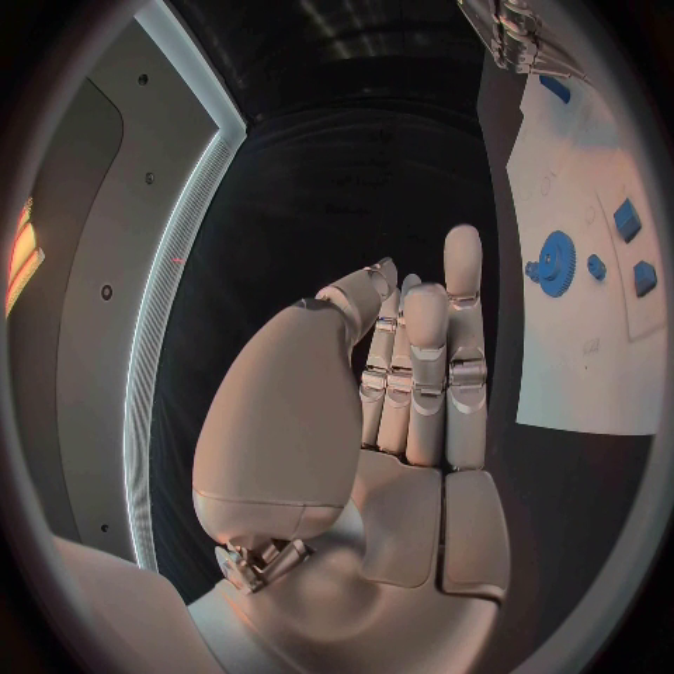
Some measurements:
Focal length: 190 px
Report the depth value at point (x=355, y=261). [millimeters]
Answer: That's 634 mm.
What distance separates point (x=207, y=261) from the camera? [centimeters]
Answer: It's about 94.1 cm away.
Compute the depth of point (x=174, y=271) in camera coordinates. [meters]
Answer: It's 1.009 m away.
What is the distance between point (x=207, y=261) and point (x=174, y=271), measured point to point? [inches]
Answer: ~14.6 in
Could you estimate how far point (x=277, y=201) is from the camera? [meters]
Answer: About 0.822 m.
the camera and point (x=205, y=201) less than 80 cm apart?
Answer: no
